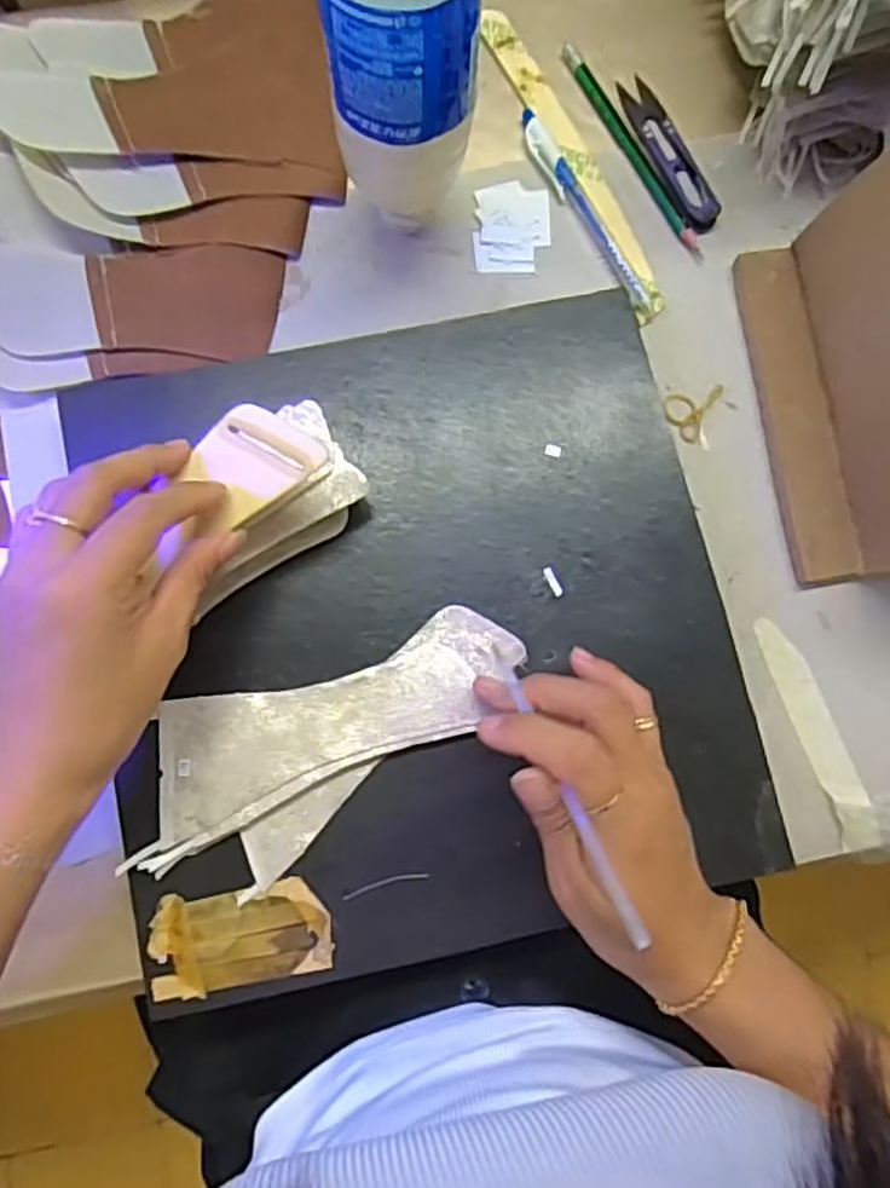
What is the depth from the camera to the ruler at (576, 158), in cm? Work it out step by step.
Edges: (487, 10), (656, 313)
Real size parallel to the image plane ≈ 19.6 cm
Size in pixels = √((656 − 487)² + (313 − 10)²) = 347 px
Focal length ≈ 780 px
Distance = focal length × real size / size in pixels = 780 × 19.6 / 347 = 44.1 cm
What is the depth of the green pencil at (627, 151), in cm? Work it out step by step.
Edges: (565, 47), (700, 259)
Real size parallel to the image plane ≈ 14.3 cm
Size in pixels = √((700 − 565)² + (259 − 47)²) = 251 px
Distance = focal length × real size / size in pixels = 780 × 14.3 / 251 = 44.4 cm
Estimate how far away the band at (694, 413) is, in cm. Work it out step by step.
Edges: (722, 385), (684, 442)
Real size parallel to the image plane ≈ 3.7 cm
Size in pixels = √((722 − 684)² + (442 − 385)²) = 69 px
Distance = focal length × real size / size in pixels = 780 × 3.7 / 69 = 41.8 cm
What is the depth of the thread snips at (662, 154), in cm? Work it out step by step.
Edges: (620, 83), (704, 233)
Real size parallel to the image plane ≈ 9.8 cm
Size in pixels = √((704 − 620)² + (233 − 83)²) = 172 px
Distance = focal length × real size / size in pixels = 780 × 9.8 / 172 = 44.4 cm
